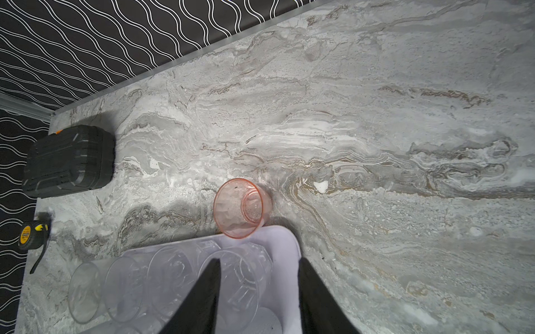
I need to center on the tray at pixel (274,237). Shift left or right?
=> Right.
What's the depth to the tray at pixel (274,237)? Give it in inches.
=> 11.7 in.
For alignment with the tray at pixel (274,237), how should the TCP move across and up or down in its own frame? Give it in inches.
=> Right 0.8 in, down 5.6 in.
